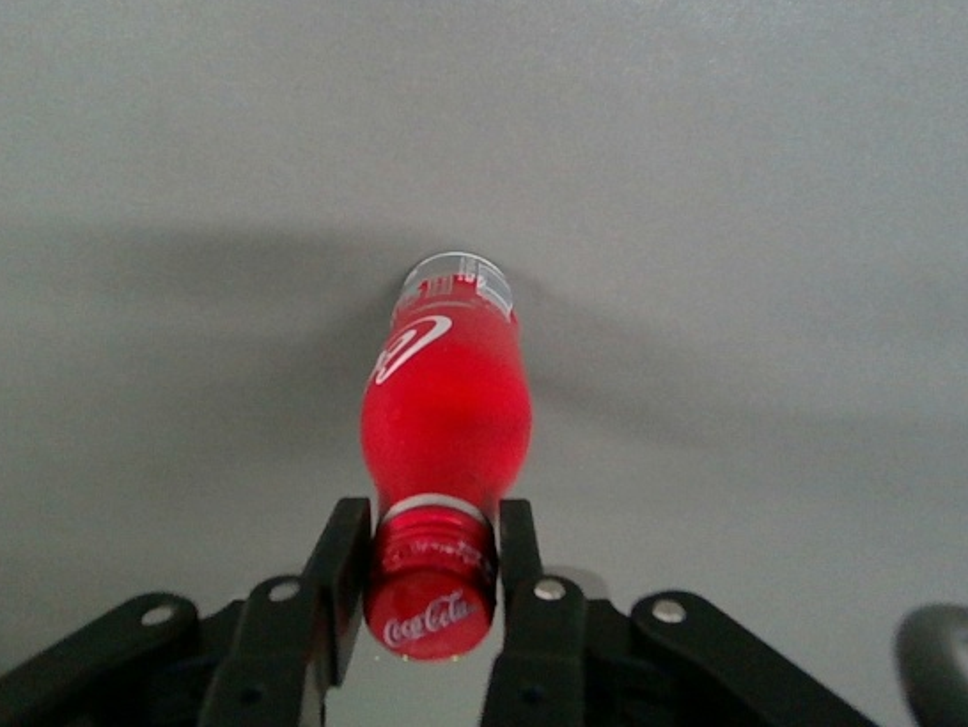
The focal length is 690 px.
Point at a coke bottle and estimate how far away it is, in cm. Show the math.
Position in the image: (442, 406)
Opposite edges: (364, 456), (525, 456)
Size in the image = 525 - 364 = 161 px
Real size ≈ 4.1 cm
Distance from the camera = focal length * real size / size in the image = 690 * 4.1 / 161 = 17.6 cm
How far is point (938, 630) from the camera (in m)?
0.35
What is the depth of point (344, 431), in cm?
32.5
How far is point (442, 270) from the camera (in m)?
0.27
